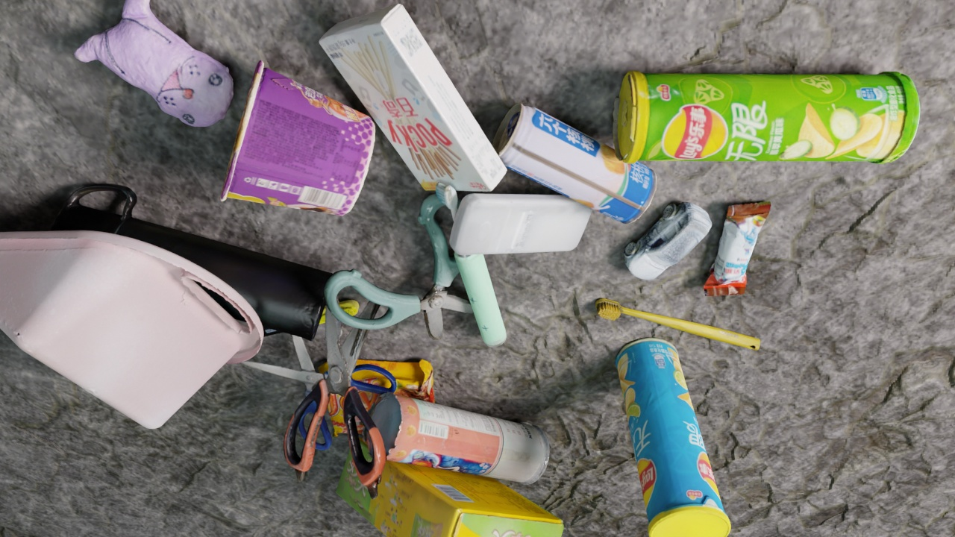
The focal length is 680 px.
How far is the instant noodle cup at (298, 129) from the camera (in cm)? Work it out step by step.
Edges: (261, 61), (224, 200)
Physical size parallel to the image plane ≈ 11.4 cm
Size in the image = √((261 − 224)² + (200 − 61)²) = 144 px
Distance from the camera = focal length × physical size / size in the image = 680 × 11.4 / 144 = 53.8 cm
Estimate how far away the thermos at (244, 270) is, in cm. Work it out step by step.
Edges: (64, 203), (320, 313)
Physical size parallel to the image plane ≈ 25.9 cm
Size in the image = √((320 − 64)² + (313 − 203)²) = 279 px
Distance from the camera = focal length × physical size / size in the image = 680 × 25.9 / 279 = 63.1 cm
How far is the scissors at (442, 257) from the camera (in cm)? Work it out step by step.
Edges: (325, 300), (443, 203)
Physical size parallel to the image plane ≈ 14.3 cm
Size in the image = √((443 − 325)² + (300 − 203)²) = 153 px
Distance from the camera = focal length × physical size / size in the image = 680 × 14.3 / 153 = 63.6 cm
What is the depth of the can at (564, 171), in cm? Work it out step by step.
Edges: (498, 127), (650, 203)
Physical size parallel to the image plane ≈ 14.3 cm
Size in the image = √((650 − 498)² + (203 − 127)²) = 170 px
Distance from the camera = focal length × physical size / size in the image = 680 × 14.3 / 170 = 57.2 cm
